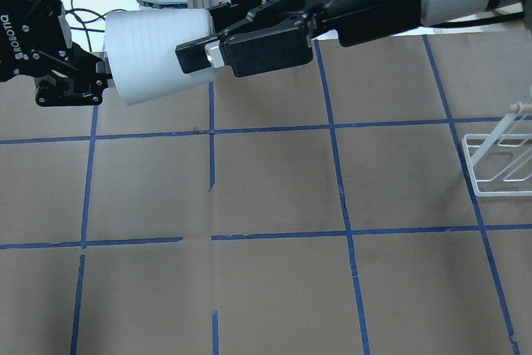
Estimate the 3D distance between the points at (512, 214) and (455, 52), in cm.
39.3
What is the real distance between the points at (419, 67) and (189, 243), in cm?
62.8
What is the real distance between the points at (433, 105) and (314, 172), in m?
0.30
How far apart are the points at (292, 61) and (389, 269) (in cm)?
59.2
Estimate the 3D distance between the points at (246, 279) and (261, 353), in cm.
13.0
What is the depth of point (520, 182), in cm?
89.5
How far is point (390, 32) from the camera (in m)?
0.36
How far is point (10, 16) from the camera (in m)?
0.36
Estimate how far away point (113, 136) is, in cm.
98.9
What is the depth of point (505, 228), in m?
0.86
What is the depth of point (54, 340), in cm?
82.4
